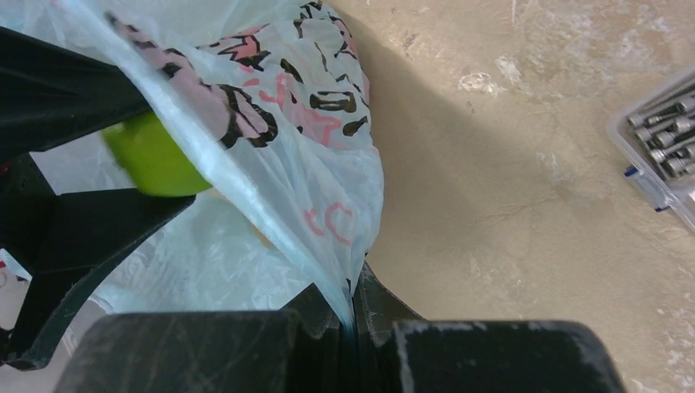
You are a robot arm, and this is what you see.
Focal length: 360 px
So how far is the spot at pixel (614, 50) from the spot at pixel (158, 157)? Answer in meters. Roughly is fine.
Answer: 0.26 meters.
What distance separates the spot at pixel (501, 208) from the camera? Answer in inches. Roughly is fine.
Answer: 10 inches.
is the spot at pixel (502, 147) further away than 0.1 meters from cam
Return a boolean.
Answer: True
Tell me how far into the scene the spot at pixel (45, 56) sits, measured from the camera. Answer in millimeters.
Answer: 147 millimeters.
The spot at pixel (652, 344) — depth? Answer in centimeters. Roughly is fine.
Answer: 21 centimeters.
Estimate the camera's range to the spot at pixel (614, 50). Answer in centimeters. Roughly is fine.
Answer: 20 centimeters.
